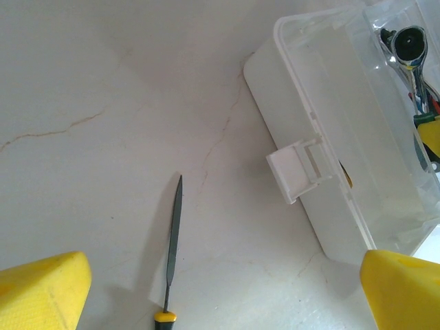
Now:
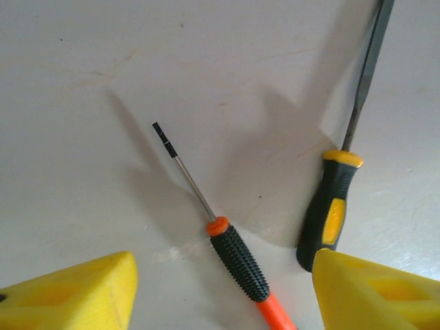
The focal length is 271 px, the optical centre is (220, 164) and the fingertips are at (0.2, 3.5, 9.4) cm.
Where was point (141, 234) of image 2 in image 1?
out of view
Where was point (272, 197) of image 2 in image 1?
out of view
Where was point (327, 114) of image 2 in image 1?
[153, 290]
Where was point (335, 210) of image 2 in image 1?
out of view
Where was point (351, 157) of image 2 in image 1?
[168, 315]
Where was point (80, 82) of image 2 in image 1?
out of view
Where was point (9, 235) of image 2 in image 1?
out of view
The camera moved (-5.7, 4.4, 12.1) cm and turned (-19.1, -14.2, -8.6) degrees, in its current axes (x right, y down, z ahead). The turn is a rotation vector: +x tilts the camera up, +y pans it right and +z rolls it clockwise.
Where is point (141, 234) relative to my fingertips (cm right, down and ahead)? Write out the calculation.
Same point in image 1: out of view, so can't triangulate
Depth ≈ 12.1 cm
Right of the camera = (x - centre x) × depth / focal length = (141 - 220) × 12.1 / 271 = -3.5 cm
Down from the camera = (y - centre y) × depth / focal length = (234 - 164) × 12.1 / 271 = 3.1 cm
From the fingertips = (right, down, depth) - fingertips = (-3.5, 3.1, 12.1) - (0.2, 3.5, 9.4) = (-3.7, -0.4, 2.7) cm
Between the fingers? no
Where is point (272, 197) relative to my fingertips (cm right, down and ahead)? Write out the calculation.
Same point in image 1: out of view, so can't triangulate
Depth ≈ 13.2 cm
Right of the camera = (x - centre x) × depth / focal length = (272 - 220) × 13.2 / 271 = 2.5 cm
Down from the camera = (y - centre y) × depth / focal length = (197 - 164) × 13.2 / 271 = 1.6 cm
From the fingertips = (right, down, depth) - fingertips = (2.5, 1.6, 13.2) - (0.2, 3.5, 9.4) = (2.3, -1.9, 3.8) cm
Between the fingers? no
